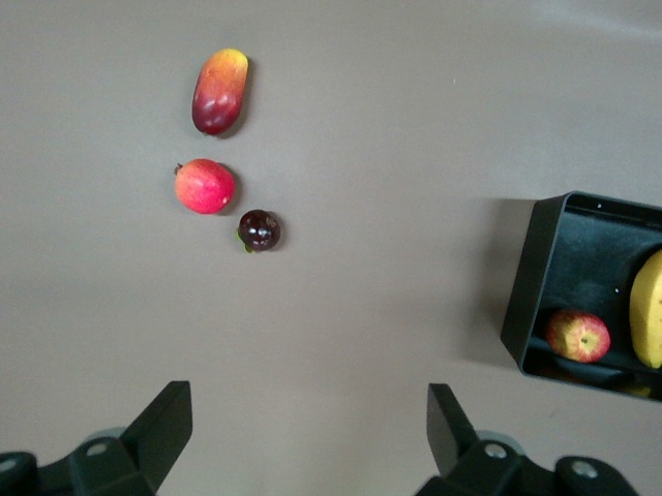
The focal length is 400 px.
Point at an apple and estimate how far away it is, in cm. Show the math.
Pixel: (578, 335)
Endpoints: (571, 360), (584, 312)
Apparent size = sqrt((584 - 571)^2 + (360 - 312)^2) = 50 px
Actual size ≈ 6.9 cm
Distance = focal length * actual size / apparent size = 400 * 6.9 / 50 = 55.2 cm
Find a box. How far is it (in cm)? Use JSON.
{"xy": [533, 290], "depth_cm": 52.2}
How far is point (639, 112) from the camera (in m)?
0.560
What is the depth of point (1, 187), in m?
0.629
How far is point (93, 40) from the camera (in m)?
0.593
